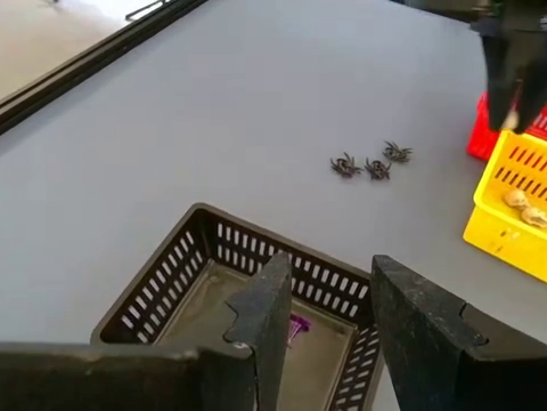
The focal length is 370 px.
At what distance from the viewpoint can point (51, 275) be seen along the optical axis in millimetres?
287

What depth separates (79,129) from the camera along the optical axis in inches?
15.18

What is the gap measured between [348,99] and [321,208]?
0.167m

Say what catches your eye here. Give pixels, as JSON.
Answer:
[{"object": "black basket", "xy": [230, 296]}]

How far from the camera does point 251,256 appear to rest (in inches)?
10.78

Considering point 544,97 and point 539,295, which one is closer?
point 544,97

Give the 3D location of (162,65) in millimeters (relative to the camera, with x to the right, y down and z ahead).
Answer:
(-137, -172, 459)

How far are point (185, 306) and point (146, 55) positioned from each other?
34.3cm

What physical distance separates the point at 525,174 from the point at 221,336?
0.381m

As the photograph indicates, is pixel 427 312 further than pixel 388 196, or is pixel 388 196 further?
pixel 388 196

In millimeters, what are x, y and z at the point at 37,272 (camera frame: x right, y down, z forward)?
(-183, 52, 289)

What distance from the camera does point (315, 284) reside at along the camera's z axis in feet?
0.858

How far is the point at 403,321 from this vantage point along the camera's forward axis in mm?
78

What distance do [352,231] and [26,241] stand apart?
27.2 centimetres

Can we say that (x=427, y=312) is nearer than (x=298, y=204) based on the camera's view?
Yes

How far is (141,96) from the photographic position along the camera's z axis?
0.422 meters

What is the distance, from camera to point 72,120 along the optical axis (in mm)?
393

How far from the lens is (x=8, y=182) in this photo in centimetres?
34.0
